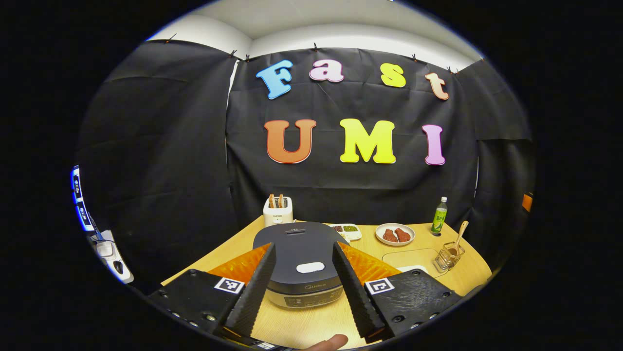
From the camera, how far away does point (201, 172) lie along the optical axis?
2.435 feet

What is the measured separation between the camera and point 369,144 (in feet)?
2.815

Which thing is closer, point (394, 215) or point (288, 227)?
point (288, 227)

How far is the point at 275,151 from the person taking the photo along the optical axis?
910mm

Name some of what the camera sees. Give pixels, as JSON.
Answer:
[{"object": "closed rice cooker", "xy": [302, 261]}]

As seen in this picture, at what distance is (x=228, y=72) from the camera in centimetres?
75.9

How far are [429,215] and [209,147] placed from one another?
60.74 inches

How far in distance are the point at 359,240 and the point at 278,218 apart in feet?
1.229

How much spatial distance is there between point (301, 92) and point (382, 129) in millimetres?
570

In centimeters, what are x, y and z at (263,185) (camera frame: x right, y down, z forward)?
(-28.4, 6.5, 92.5)

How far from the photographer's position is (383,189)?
2.845 ft

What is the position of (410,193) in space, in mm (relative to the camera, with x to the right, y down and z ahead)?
(650, 126, 848)

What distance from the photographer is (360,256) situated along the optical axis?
107 mm

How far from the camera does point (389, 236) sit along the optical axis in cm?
57.6

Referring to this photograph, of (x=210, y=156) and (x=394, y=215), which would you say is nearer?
(x=210, y=156)

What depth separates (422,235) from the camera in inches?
21.83

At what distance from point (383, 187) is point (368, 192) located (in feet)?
0.334

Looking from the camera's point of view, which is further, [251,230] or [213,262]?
[251,230]
